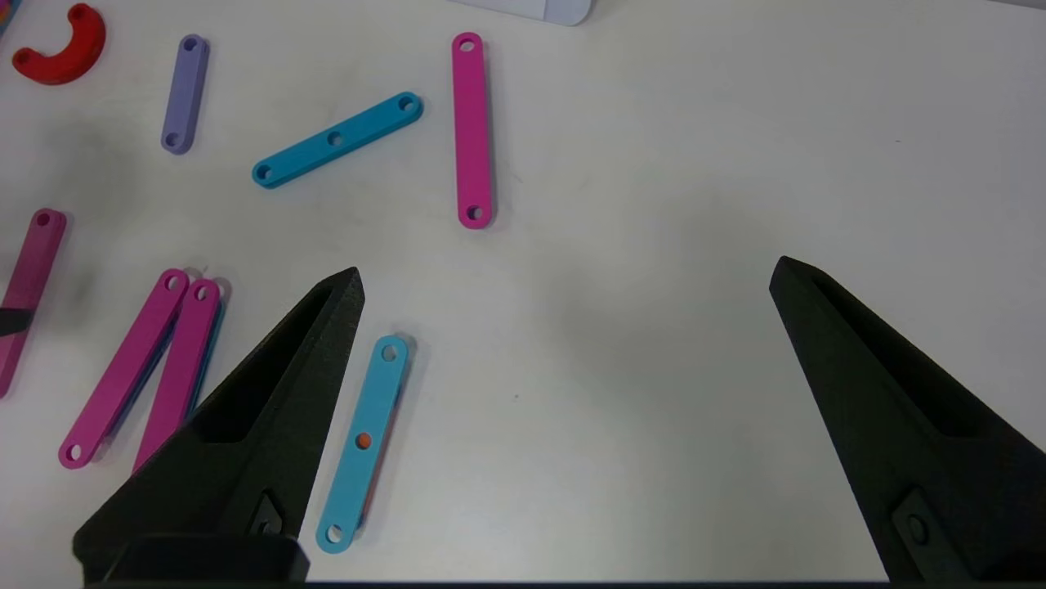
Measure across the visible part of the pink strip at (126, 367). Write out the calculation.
Physical size ~ 13.0 cm
Endpoints: (68, 467), (183, 271)
Size in the image = sqrt((183 - 68)**2 + (467 - 271)**2) = 227 px
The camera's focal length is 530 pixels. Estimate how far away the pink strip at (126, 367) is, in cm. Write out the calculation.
Distance = focal length * physical size / size in the image = 530 * 13.0 / 227 = 30.4 cm
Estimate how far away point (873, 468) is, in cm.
9.2
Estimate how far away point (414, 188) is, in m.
0.333
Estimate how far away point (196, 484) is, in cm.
7.4
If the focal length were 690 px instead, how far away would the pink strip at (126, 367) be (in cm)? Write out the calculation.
Distance = focal length * physical size / size in the image = 690 * 13.0 / 227 = 39.5 cm
